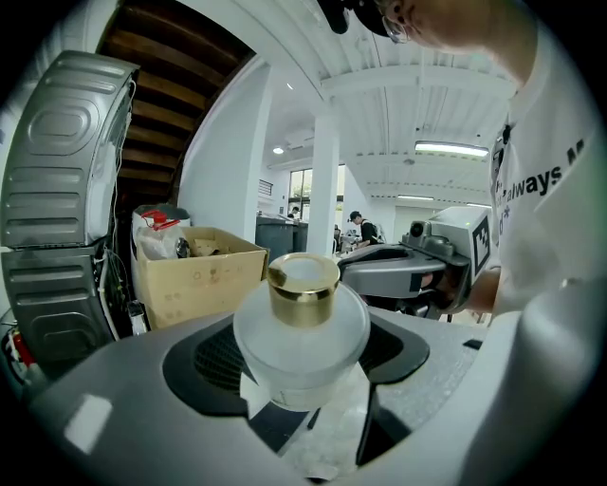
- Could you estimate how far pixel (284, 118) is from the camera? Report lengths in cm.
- 292.2 cm
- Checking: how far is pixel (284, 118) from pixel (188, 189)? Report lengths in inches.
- 117.2 in
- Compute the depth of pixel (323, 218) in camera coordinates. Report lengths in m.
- 1.508 m
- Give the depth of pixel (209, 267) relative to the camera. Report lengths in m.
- 0.467 m
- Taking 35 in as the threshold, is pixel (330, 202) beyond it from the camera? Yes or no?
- Yes
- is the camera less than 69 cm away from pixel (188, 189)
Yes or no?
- No
